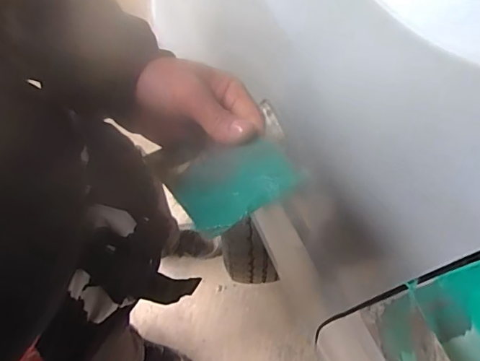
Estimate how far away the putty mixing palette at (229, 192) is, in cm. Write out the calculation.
Edges: (179, 203), (279, 143)
Physical size ≈ 7.7 cm
Size in pixels = √((279 - 179)² + (203 - 143)²) = 117 px
Focal length ≈ 480 px
Depth = focal length · physical size / size in pixels = 480 · 7.7 / 117 = 31.6 cm
